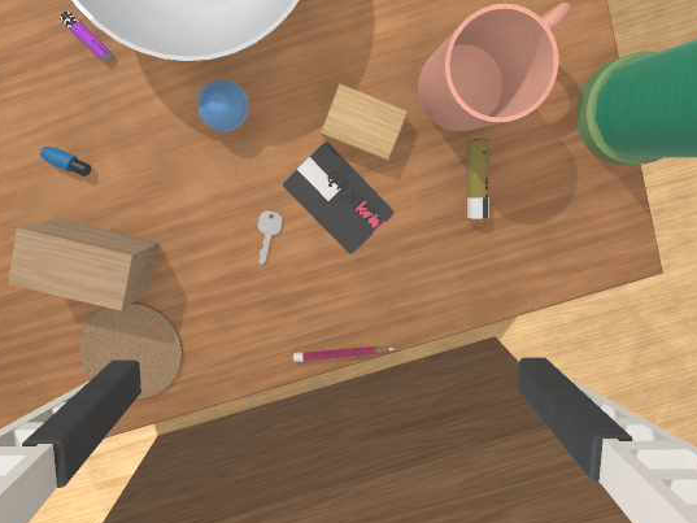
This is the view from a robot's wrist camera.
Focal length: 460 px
Question: How far must the end effector move forward until its tips are level with the battery near (478, 179)?
Answer: 256 mm

Question: How far does the block near (364, 122) sit to either side of the jaws?
Answer: 27 mm to the right

Question: Give the distance from the end effector fingertips to the pencil.
Answer: 289 mm

